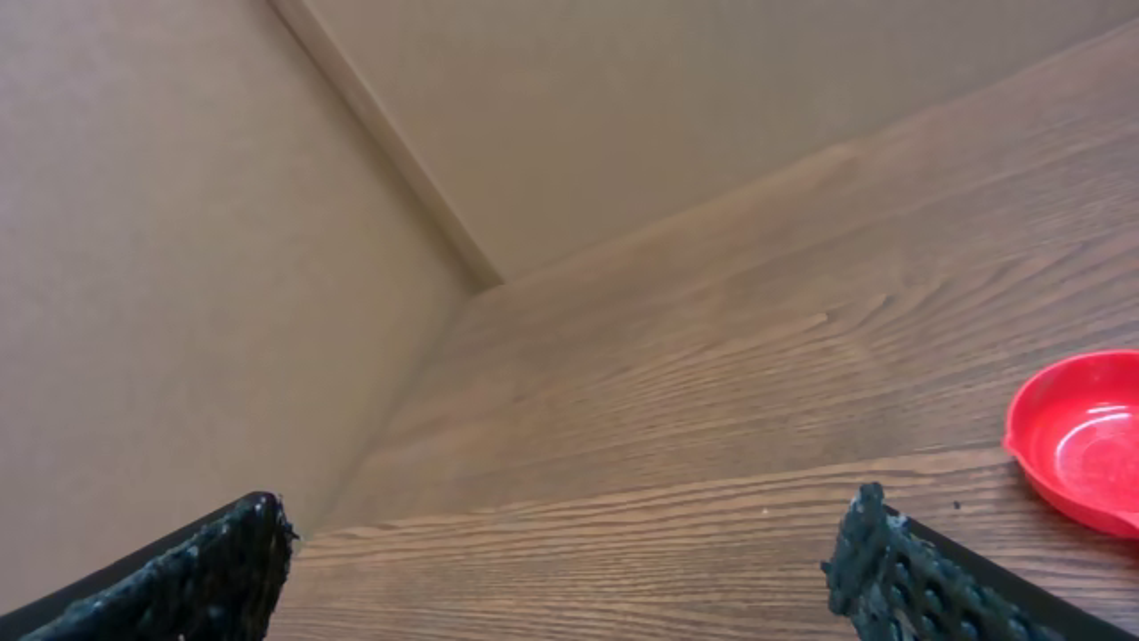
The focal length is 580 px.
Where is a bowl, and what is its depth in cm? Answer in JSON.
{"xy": [1074, 410], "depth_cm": 22.0}
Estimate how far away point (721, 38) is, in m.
0.516
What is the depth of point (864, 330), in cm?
33.9
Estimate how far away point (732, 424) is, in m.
0.342
